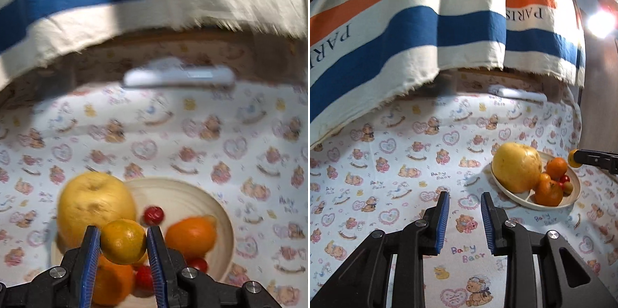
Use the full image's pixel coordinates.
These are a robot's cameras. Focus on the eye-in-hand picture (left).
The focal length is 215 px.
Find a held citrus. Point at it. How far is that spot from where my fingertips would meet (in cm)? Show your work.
Where the fingertips would meet: pixel (125, 235), depth: about 12.9 cm
Held citrus: pixel (123, 241), depth: about 11.9 cm
Forward = object depth - fingertip depth = 11.9 - 12.9 = -1.0 cm
Right of the fingertips: about -0.1 cm
Down from the fingertips: about 0.1 cm
Total distance = sqrt(forward^2 + right^2 + down^2) = sqrt((-1.0)^2 + (-0.1)^2 + 0.1^2) = 1.0 cm
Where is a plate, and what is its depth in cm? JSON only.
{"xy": [223, 220], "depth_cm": 21.7}
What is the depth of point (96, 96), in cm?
27.2
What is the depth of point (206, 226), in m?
0.181
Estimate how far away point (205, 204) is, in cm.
24.7
